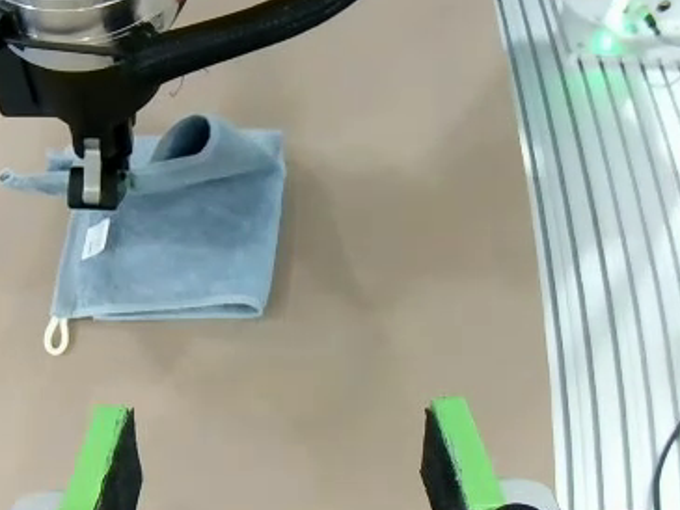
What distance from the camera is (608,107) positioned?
77.6 cm

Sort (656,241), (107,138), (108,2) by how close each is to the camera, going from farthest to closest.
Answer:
(656,241) > (107,138) > (108,2)

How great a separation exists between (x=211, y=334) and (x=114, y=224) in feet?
0.447

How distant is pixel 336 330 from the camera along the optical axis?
51.5 cm

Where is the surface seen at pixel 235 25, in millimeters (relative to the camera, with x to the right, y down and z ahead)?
(-43, -97, 271)

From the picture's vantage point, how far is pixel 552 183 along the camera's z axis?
2.399 feet

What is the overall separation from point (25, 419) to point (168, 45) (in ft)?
1.166

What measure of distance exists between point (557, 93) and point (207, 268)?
497 millimetres

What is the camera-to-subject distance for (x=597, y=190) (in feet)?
2.372

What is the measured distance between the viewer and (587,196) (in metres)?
0.721

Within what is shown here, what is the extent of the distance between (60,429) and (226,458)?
5.34 inches

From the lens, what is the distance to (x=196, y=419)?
48.6cm

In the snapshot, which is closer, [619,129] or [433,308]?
[433,308]

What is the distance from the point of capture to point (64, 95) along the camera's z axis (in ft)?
0.965

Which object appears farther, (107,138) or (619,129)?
(619,129)

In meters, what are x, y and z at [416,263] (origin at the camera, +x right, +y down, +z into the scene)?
(0.061, 0.007, 0.538)

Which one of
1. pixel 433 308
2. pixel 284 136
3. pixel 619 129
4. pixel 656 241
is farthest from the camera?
pixel 619 129

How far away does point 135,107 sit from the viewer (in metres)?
0.321

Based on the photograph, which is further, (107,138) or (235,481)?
(235,481)

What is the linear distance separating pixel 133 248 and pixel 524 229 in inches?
12.92

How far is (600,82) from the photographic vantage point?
0.796 m

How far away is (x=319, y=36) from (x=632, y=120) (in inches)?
15.70

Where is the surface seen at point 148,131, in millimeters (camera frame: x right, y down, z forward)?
(-180, -117, 613)
